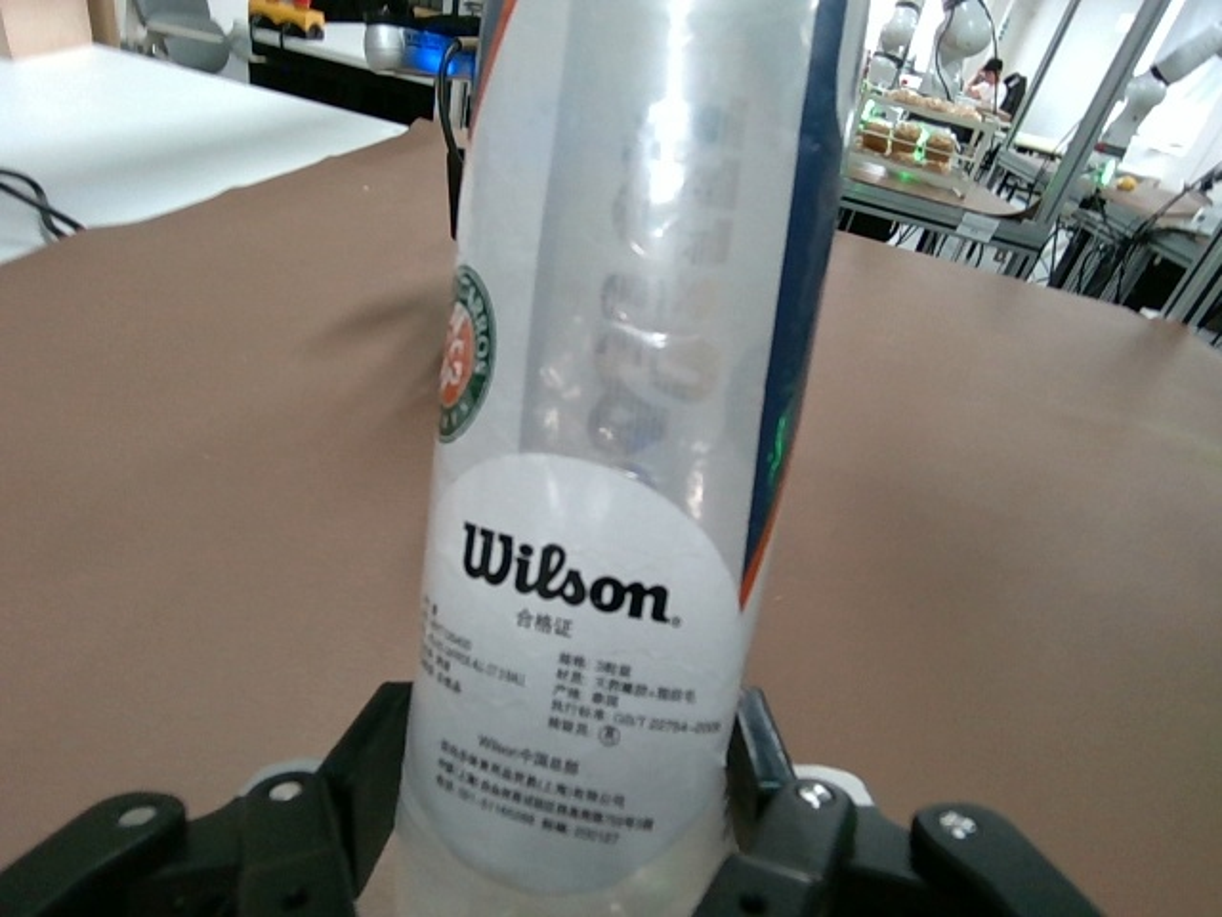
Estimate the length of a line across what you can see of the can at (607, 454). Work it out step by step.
Real span ~ 5.7 cm
Opposite edges: (438, 432), (782, 478)
Span in pixels = sqrt((782 - 438)**2 + (478 - 432)**2) = 347 px
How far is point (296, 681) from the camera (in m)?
0.276
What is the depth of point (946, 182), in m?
1.969
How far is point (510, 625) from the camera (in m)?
0.113
